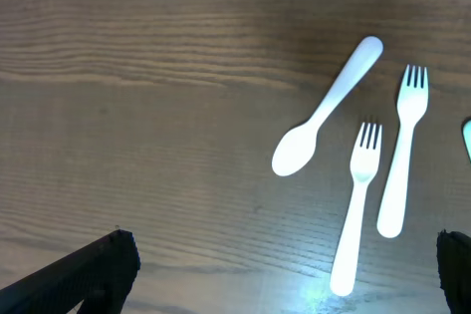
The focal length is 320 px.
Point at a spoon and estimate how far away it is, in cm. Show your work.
Location: (297, 145)
Endpoints: (278, 175), (371, 36)
Apparent span = sqrt((371 - 278)^2 + (175 - 36)^2) = 167 px
True span: about 16.2 cm
Distance = focal length * true span / apparent span = 320 * 16.2 / 167 = 31.0 cm
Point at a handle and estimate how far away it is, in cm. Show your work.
Location: (367, 51)
Endpoints: (315, 126), (378, 37)
Apparent span = sqrt((378 - 315)^2 + (126 - 37)^2) = 109 px
True span: about 10.4 cm
Distance = focal length * true span / apparent span = 320 * 10.4 / 109 = 30.5 cm
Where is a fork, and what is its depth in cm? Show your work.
Location: (414, 88)
Endpoints: (385, 236), (419, 67)
Apparent span = sqrt((419 - 385)^2 + (236 - 67)^2) = 172 px
True span: about 16.0 cm
Distance = focal length * true span / apparent span = 320 * 16.0 / 172 = 29.8 cm
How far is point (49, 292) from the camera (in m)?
0.06
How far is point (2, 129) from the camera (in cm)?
38.7
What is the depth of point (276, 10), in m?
0.33
